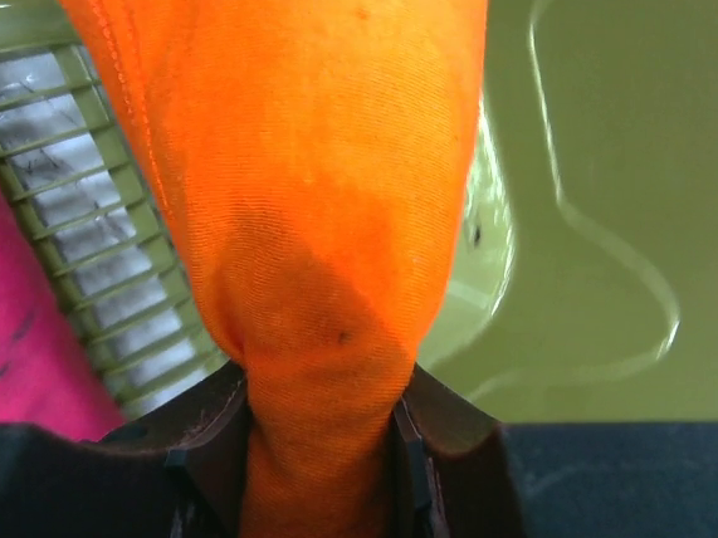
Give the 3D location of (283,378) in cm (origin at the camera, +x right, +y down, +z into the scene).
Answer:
(-1.3, 1.9, 8.6)

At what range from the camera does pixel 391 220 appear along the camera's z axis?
0.083 metres

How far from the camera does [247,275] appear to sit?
0.082 m

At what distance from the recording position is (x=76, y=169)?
0.214 metres

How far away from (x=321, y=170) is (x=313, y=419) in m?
0.043

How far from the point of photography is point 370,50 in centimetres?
7.8

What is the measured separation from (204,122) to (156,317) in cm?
18.3

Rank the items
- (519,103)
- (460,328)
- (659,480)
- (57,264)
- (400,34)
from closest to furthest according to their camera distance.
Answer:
(659,480)
(400,34)
(57,264)
(519,103)
(460,328)

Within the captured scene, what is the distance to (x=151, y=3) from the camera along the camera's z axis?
8.3 cm

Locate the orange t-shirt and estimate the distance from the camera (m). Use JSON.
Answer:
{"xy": [320, 157], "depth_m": 0.079}

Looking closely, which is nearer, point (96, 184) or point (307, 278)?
point (307, 278)

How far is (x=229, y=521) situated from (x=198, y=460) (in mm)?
24

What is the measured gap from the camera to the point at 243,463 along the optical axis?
0.290ft

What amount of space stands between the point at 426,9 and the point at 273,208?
0.137ft

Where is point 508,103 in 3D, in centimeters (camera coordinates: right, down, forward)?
(9.0, -10.0, 29.9)

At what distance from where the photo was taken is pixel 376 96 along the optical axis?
0.261 ft

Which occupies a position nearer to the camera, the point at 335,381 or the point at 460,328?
the point at 335,381

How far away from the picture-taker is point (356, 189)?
0.264 ft
